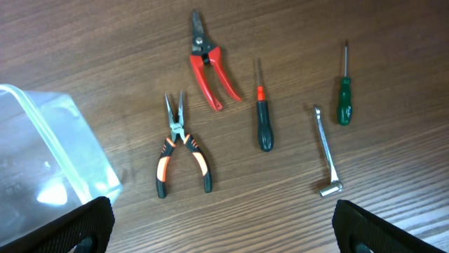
If the gripper were to line up with the screwdriver seen at x=345, y=106, would it shift left or right?
Right.
Exercise: find the lateral displacement from the fingertips to the pliers seen at x=206, y=51.
27 millimeters left.
How far forward, along the gripper's axis, is the pliers seen at x=206, y=51 from the tips of the jaws?
305 millimeters.
Tell me how much farther the gripper must advance to line up with the screwdriver seen at x=345, y=106.
245 millimeters.
